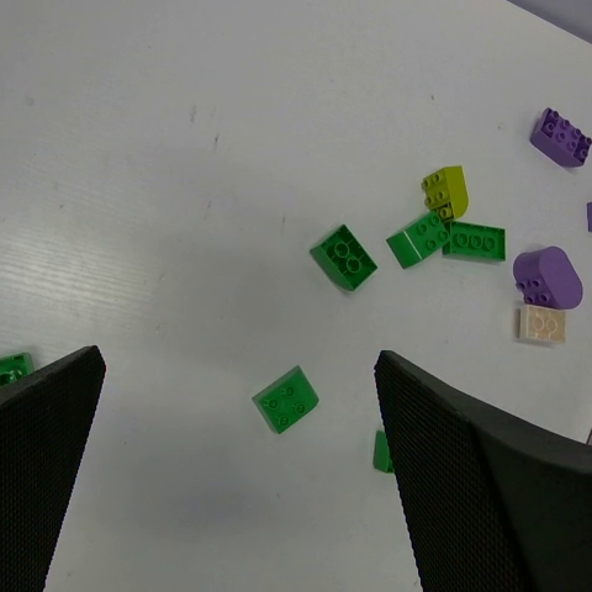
### If a vertical line is drawn on the image halfway between the purple rounded brick at (546, 278) and the bright green lego at (338, 253), is the bright green lego at (338, 253) to its left or right?
left

### Imagine wiping the image blank with a sideways stroke beginning at the left border. Does the purple rounded brick at (546, 278) vanish ahead of the centre point?
no

